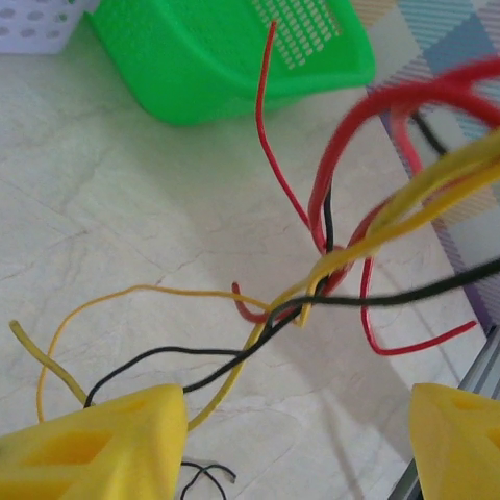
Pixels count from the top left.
fingertip distance (the green basket at 188,56) - 0.21 metres.
tip-to-white basket at 4,26 offset - 0.16 metres left / 0.09 metres up / 0.19 metres forward.
